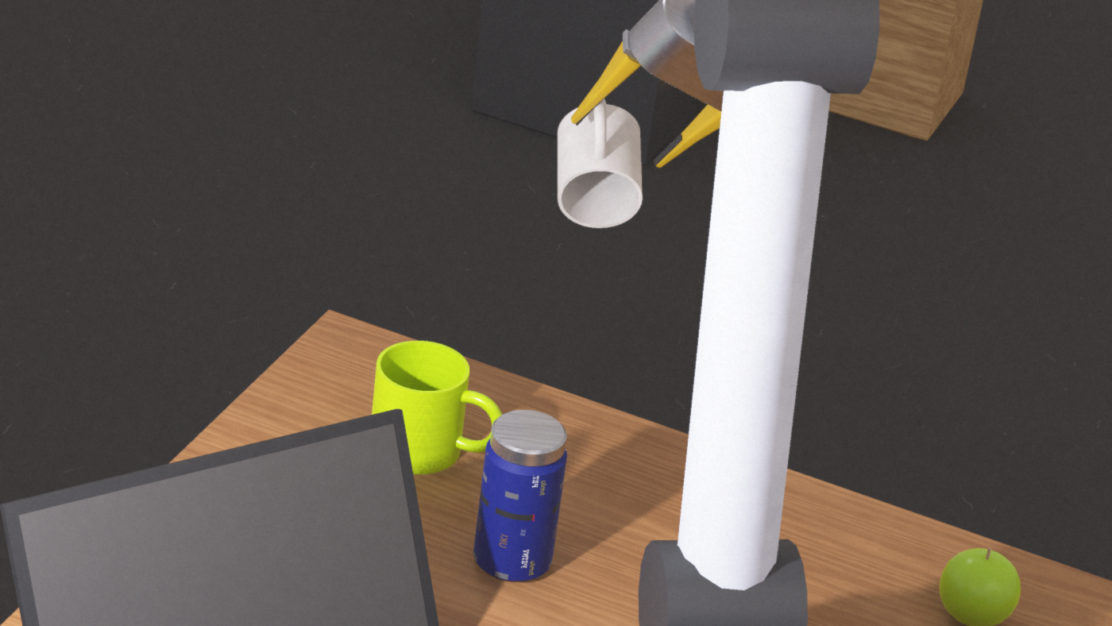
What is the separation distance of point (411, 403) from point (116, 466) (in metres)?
1.27

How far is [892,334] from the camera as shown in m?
3.83

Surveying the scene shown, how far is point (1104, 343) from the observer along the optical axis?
3876 mm

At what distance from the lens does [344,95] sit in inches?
166.64

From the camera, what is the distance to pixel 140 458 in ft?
11.15

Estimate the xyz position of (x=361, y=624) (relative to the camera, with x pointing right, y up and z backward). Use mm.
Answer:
(-139, -222, -1984)

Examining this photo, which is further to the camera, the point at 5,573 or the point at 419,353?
the point at 5,573

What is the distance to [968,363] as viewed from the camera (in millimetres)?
3793

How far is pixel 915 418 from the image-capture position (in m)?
3.67

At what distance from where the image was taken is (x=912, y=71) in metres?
4.27

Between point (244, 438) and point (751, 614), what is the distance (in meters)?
0.53

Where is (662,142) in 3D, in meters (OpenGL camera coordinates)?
(0.162, 0.258, -4.198)

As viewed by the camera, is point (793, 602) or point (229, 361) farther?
point (229, 361)

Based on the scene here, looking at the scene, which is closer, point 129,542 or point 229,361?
point 129,542

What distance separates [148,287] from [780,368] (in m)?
2.01

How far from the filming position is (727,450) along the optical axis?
1858mm

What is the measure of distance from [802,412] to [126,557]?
73.12 inches
